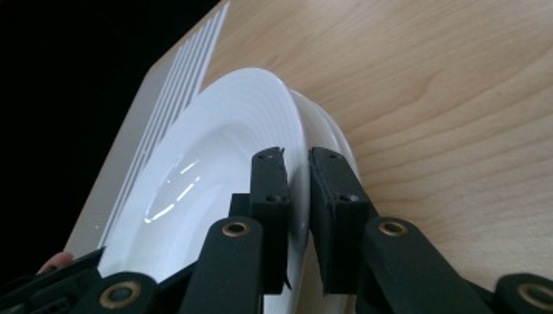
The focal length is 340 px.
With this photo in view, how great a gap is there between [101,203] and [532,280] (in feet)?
1.857

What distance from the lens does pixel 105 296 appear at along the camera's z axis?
5.4 cm

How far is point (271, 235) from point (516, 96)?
0.120 m

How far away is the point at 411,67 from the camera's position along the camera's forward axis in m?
0.182

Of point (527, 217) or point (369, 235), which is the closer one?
point (369, 235)

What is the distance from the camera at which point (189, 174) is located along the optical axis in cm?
22.9

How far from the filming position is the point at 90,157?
111.0cm

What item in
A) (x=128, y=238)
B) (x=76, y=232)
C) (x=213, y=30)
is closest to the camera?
(x=128, y=238)

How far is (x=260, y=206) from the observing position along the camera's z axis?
7.7cm

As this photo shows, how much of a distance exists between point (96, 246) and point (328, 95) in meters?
0.385

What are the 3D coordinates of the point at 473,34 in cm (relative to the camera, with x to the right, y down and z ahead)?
(9.5, -5.9, 16.3)

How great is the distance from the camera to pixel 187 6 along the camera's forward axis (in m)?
1.398

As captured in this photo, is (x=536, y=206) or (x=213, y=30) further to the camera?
(x=213, y=30)

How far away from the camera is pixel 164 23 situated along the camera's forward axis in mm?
1334

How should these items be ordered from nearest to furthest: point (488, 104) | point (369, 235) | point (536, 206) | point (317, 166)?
point (369, 235)
point (317, 166)
point (536, 206)
point (488, 104)

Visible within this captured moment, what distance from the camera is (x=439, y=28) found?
18.0cm

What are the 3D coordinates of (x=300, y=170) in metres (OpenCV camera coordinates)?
(0.007, 0.004, 0.096)

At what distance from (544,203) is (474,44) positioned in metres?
0.083

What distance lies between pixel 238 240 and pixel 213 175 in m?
0.152

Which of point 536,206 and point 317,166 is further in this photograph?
point 536,206

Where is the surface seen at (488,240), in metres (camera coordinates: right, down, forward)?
(0.075, 0.029, 0.120)

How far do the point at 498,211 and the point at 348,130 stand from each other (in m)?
0.090

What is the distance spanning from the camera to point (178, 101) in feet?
1.519
